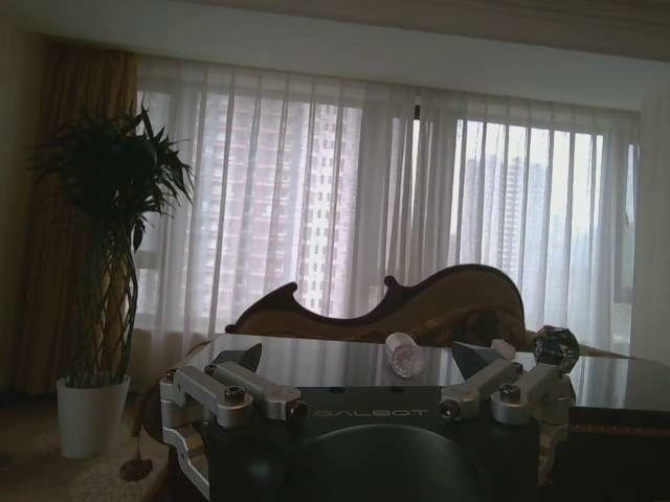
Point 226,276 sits 9.3 ft from the camera.
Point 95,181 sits 6.5 ft from the camera.
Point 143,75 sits 9.2 ft from the camera.
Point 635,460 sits 2.1 ft from the camera.
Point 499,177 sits 10.0 ft from the camera.
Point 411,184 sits 9.8 ft from the camera.
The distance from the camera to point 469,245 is 9.9 ft.
